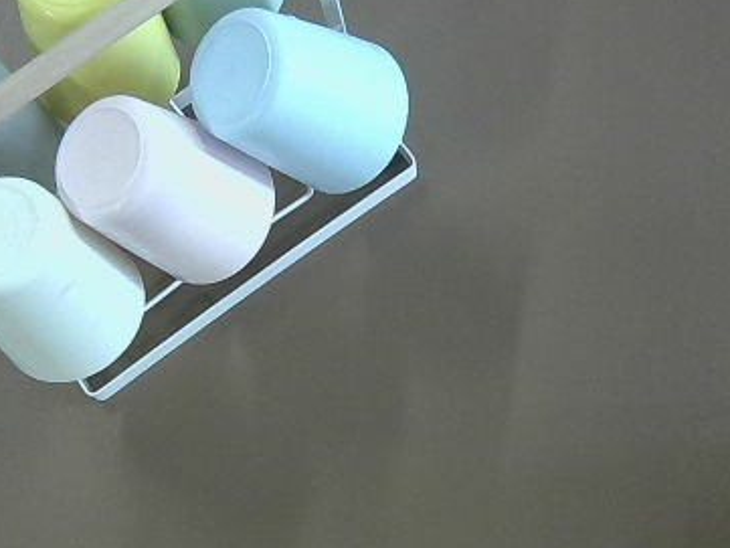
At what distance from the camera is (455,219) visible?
21.12 inches

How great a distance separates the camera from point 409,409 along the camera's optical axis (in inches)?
19.72

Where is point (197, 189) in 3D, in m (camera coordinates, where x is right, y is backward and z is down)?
(-0.073, -0.410, -0.037)

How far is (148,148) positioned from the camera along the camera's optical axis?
390 millimetres

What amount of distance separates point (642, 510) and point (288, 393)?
0.19 m

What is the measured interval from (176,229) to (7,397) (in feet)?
0.63

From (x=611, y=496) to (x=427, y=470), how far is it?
0.09 metres

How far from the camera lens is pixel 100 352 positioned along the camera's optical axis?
0.43 metres

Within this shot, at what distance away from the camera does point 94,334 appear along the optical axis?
420mm

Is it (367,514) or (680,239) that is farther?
(680,239)

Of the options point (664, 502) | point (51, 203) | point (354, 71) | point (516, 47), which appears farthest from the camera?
point (516, 47)

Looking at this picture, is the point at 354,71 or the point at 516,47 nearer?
the point at 354,71

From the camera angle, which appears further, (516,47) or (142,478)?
(516,47)

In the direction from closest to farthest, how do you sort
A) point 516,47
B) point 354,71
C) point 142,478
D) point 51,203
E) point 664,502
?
point 51,203 < point 354,71 < point 664,502 < point 142,478 < point 516,47

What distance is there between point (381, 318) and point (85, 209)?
0.19 m

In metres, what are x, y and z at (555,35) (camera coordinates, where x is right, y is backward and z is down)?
(0.111, -0.571, -0.140)

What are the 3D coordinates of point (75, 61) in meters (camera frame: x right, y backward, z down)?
(-0.123, -0.400, -0.090)

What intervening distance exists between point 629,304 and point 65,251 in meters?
0.29

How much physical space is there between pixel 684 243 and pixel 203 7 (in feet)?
0.92

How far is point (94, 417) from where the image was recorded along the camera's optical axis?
51.9 cm

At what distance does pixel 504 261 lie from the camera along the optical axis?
52.4 centimetres

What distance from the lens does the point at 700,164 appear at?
0.53 meters

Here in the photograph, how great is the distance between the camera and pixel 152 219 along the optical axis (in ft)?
1.32
